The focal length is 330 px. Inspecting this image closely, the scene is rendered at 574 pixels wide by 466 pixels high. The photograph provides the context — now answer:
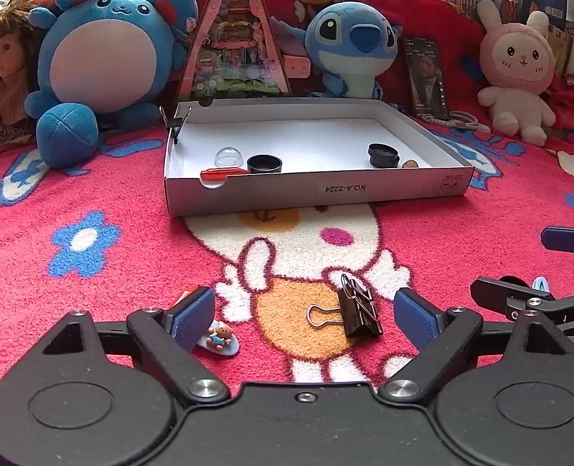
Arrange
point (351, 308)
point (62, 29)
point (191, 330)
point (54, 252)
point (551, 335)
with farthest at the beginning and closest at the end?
1. point (62, 29)
2. point (54, 252)
3. point (351, 308)
4. point (191, 330)
5. point (551, 335)

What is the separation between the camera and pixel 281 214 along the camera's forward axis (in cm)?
27.3

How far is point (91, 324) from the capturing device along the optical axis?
86mm

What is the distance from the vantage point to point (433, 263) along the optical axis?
23.9cm

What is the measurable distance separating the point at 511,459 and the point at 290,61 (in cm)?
51.3

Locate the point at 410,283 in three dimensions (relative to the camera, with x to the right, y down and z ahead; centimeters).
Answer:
(8.6, 3.6, 22.1)

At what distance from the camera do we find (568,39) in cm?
48.5

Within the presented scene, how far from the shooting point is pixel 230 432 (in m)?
0.050

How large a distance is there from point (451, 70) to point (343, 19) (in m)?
0.295

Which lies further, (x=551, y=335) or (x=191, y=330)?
(x=191, y=330)

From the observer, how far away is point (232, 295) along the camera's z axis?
202mm

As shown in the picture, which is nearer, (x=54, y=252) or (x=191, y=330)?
(x=191, y=330)

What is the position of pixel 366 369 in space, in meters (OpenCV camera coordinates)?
(0.042, 0.074, 0.166)

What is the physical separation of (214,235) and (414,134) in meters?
0.301

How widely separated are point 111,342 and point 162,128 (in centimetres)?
39.1

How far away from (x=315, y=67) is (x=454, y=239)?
13.69 inches

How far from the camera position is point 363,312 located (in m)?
0.184

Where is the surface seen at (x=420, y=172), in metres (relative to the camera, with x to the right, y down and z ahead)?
(0.124, -0.055, 0.290)

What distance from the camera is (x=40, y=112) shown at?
327 millimetres

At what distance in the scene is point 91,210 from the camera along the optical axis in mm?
255

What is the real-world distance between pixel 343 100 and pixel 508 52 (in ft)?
1.212

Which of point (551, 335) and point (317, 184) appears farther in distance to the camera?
point (317, 184)

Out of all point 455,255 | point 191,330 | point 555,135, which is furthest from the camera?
point 555,135
